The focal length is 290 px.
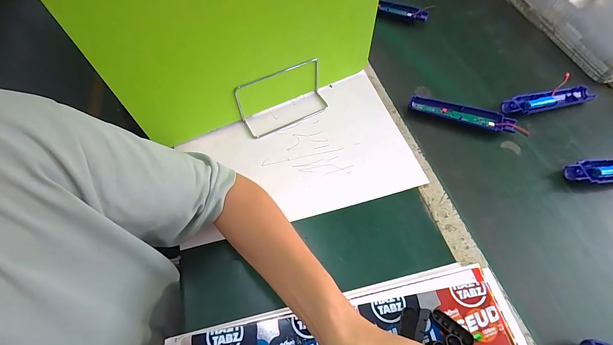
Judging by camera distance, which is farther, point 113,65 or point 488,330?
point 113,65

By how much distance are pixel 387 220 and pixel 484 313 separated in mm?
151

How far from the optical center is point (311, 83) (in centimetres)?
52.3

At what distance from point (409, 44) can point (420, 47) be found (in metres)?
0.025

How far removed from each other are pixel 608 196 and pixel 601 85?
26.3cm

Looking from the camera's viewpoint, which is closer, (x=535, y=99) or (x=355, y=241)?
(x=355, y=241)

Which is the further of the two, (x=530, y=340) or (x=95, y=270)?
(x=530, y=340)

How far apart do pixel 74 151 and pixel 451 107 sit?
1.706 ft

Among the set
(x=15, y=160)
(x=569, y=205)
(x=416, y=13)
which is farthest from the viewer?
(x=416, y=13)

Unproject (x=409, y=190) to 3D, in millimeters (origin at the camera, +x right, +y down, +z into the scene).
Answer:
(154, 27, 431)

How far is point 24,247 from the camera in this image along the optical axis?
200mm

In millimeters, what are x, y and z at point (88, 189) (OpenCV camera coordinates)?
(-173, 13, 231)

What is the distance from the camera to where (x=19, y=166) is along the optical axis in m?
0.192

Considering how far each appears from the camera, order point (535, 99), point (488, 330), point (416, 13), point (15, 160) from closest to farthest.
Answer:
point (15, 160) < point (488, 330) < point (535, 99) < point (416, 13)

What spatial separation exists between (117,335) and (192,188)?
16.5cm

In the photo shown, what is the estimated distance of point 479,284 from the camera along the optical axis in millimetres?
345

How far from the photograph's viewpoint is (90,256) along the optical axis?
0.250 metres

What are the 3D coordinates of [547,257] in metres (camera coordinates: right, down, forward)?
(0.323, 0.114, 0.389)

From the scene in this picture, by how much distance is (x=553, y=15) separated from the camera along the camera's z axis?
1.940 feet

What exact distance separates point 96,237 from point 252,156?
0.824 ft

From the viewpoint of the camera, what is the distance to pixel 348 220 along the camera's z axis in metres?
0.411

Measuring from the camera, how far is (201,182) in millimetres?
318

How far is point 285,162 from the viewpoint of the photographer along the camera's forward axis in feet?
1.519
